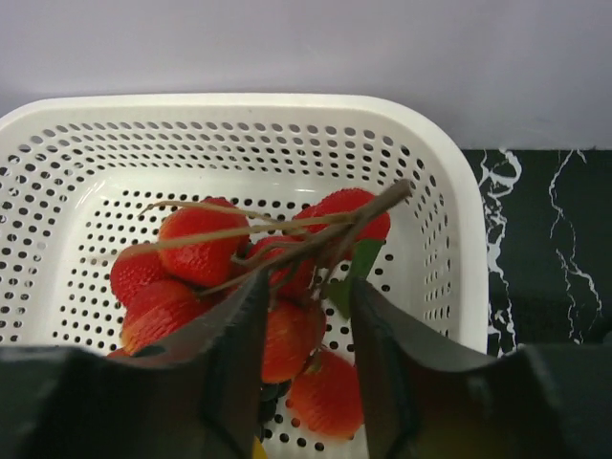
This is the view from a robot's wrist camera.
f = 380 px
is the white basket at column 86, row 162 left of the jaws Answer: yes
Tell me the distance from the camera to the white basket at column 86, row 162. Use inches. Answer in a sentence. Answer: The white basket at column 86, row 162 sits 12.4 inches from the camera.
